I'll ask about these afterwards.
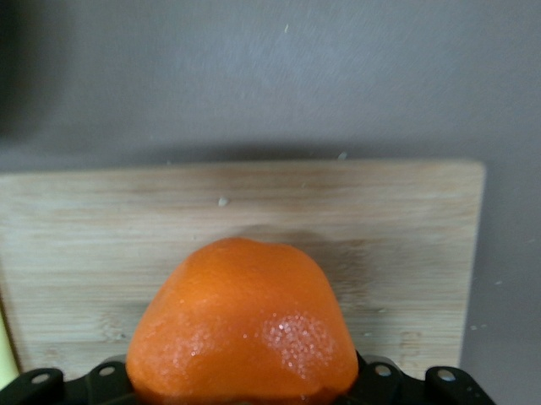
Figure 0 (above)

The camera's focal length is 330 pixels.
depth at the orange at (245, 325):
9.9 centimetres
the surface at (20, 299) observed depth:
16.6 centimetres
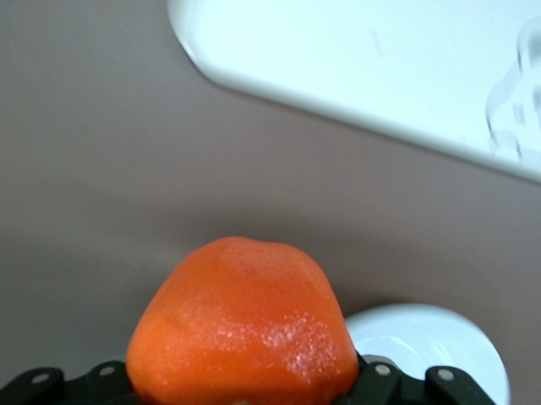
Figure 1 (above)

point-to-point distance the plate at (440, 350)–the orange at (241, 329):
24.3 centimetres
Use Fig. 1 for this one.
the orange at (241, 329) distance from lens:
10.3 centimetres
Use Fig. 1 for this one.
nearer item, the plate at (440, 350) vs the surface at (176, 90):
the surface at (176, 90)
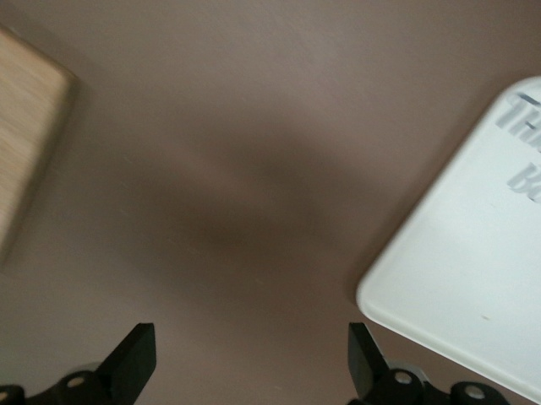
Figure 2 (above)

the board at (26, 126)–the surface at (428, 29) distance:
35.6 centimetres
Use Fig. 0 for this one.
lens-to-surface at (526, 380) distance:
18.2 centimetres
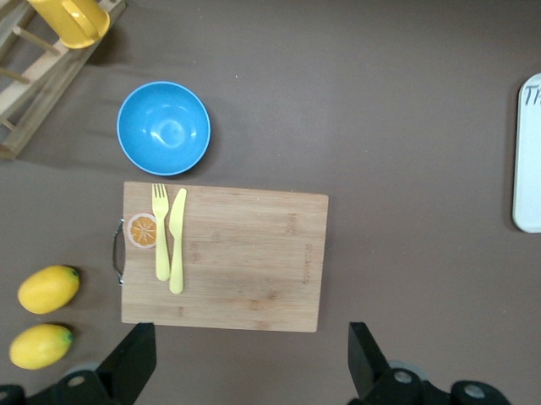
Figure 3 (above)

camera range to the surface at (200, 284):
54.3 centimetres
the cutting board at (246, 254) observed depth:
54.1 centimetres
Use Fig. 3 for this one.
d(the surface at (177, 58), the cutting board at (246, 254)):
33.3 centimetres
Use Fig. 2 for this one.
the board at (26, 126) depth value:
29.3 centimetres
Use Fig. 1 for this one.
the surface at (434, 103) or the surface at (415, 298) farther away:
the surface at (415, 298)
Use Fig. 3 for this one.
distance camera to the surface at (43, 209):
53.3 centimetres
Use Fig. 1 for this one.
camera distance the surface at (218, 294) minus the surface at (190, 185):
-13.3 centimetres
